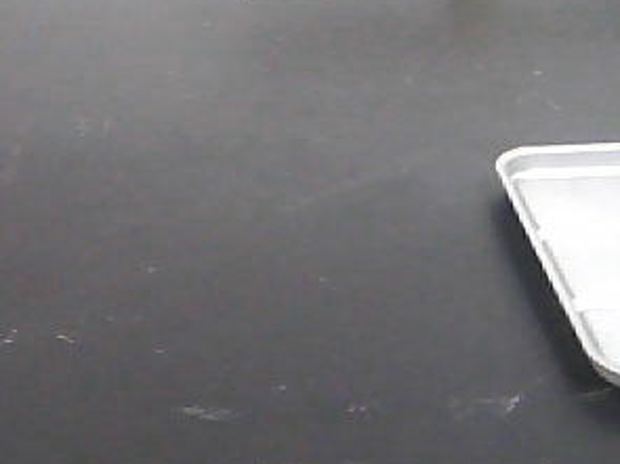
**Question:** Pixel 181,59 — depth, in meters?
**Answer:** Somewhere near 0.540 meters.

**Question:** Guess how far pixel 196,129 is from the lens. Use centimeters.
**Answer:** It's about 47.6 centimeters away.

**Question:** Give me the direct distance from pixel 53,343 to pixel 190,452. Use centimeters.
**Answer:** 7.1 centimeters or so.

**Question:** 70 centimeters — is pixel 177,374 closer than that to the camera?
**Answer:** yes

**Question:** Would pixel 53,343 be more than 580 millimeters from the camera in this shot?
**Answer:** no

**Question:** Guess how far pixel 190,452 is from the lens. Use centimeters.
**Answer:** It's about 30.4 centimeters away.

